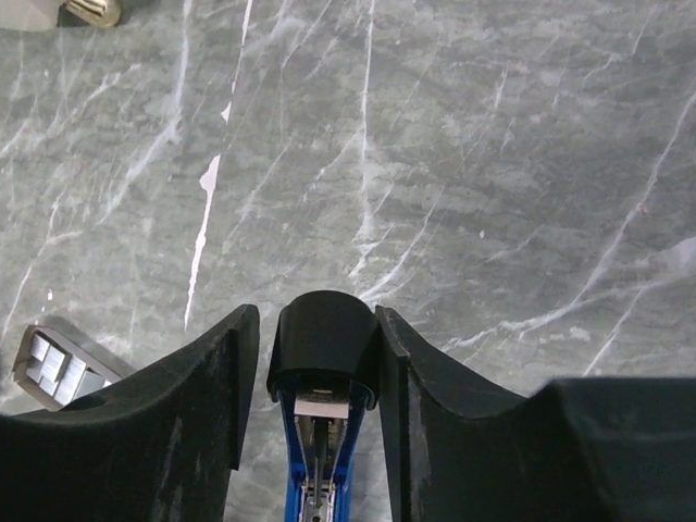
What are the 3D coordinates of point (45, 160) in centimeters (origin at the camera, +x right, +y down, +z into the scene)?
(-19.4, -6.4, 29.3)

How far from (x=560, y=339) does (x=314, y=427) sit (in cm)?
13.3

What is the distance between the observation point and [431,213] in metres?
0.23

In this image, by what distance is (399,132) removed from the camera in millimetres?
235

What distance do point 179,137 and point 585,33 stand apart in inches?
8.37

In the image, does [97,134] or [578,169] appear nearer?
[578,169]

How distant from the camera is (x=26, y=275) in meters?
0.30

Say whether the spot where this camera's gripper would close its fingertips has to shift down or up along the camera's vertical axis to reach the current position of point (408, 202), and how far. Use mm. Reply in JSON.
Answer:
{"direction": "up", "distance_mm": 47}

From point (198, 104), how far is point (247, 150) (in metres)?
0.04

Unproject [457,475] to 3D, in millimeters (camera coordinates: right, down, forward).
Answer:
(13, 25, 56)

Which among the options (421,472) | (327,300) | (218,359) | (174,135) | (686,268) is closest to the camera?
(421,472)

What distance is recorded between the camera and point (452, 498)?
6.2 cm

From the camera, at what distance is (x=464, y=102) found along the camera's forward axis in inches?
8.92

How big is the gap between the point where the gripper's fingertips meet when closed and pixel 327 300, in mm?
7

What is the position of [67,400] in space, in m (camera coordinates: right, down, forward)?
(-0.173, 0.086, 0.284)

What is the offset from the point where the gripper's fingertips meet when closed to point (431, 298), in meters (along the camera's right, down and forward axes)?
(0.051, 0.000, 0.085)

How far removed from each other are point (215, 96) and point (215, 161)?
0.04 meters

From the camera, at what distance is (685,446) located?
0.03m

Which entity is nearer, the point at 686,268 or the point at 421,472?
the point at 421,472

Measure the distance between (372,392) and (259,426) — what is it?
0.473ft

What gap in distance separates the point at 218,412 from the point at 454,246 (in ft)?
0.51

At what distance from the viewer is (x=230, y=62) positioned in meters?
0.26

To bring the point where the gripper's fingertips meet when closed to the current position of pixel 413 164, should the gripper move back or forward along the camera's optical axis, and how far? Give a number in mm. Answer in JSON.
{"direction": "forward", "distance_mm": 85}

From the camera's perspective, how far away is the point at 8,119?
300 millimetres

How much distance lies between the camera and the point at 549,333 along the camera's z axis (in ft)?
0.72

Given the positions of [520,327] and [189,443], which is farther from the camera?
[520,327]

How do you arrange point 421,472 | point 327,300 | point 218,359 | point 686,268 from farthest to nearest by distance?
point 686,268, point 327,300, point 218,359, point 421,472
